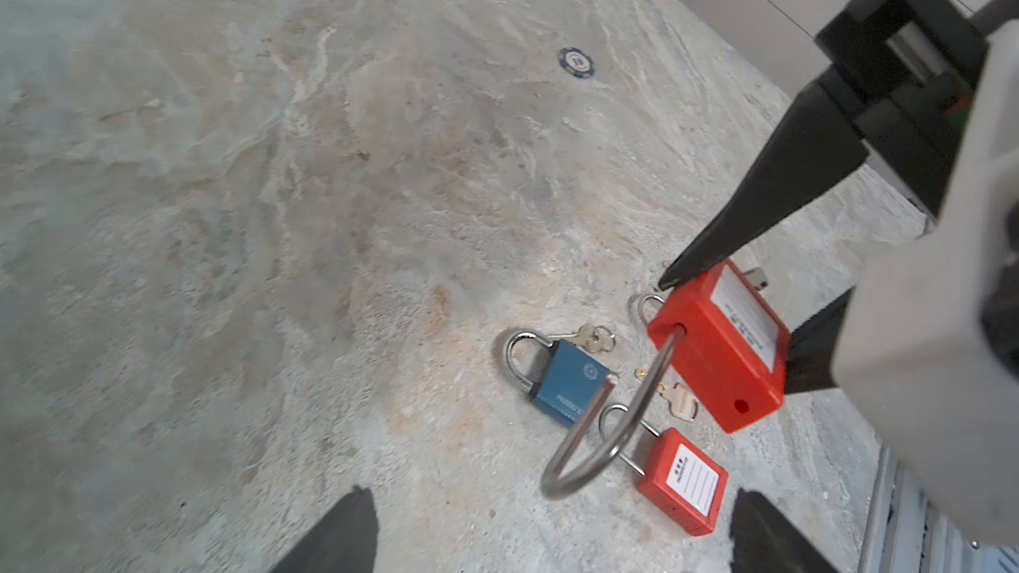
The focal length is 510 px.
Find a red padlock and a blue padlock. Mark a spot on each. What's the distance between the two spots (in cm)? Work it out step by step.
Red padlock: pixel (685, 485), depth ≈ 30.5 cm
Blue padlock: pixel (574, 374), depth ≈ 32.1 cm
Difference in the image plane ≈ 8.8 cm
Depth difference = 32.1 - 30.5 = 1.6 cm
Total distance = √(difference in the image plane² + depth difference²) = √(8.8² + 1.6²) = 8.9 cm
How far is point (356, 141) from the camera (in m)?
0.372
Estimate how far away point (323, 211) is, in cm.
33.2
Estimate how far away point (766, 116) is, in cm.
61.5
